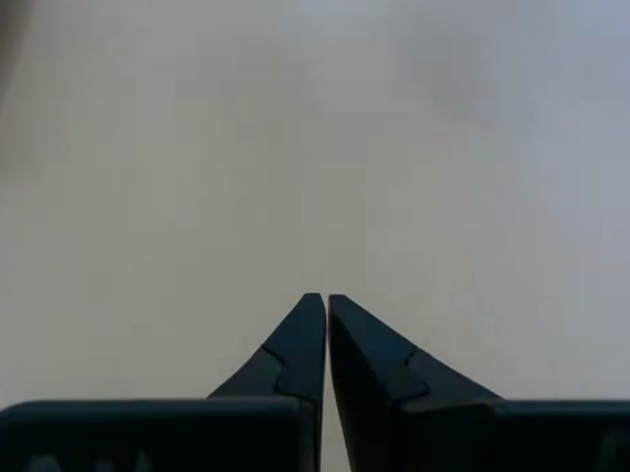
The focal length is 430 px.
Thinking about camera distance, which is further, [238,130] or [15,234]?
[238,130]

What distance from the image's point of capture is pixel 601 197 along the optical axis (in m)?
0.24

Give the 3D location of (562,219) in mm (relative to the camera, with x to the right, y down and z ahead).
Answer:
(128, -8, 232)

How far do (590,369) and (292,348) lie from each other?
0.18m

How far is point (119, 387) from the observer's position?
0.538 feet

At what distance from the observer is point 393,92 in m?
0.26

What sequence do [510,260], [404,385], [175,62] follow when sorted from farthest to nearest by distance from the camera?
[175,62]
[510,260]
[404,385]

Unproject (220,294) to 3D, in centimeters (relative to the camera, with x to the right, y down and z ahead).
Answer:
(-4.2, 2.6, 18.8)

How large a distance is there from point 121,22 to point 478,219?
0.813 feet

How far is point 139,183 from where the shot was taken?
8.30 inches

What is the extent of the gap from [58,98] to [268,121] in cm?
11.8

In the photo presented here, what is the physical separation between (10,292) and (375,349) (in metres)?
0.17

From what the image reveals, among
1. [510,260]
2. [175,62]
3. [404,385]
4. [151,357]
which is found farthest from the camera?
[175,62]

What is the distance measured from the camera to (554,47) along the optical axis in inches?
12.01

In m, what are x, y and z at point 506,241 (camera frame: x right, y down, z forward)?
(0.094, 0.003, 0.221)

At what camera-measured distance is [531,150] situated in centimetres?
25.4

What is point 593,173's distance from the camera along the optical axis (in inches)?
9.87

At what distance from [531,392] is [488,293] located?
0.147 ft

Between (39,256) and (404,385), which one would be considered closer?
(404,385)

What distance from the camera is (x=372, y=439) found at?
7.0cm

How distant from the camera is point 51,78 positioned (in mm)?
238

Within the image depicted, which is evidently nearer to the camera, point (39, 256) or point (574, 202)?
point (39, 256)

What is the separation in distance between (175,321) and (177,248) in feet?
0.12
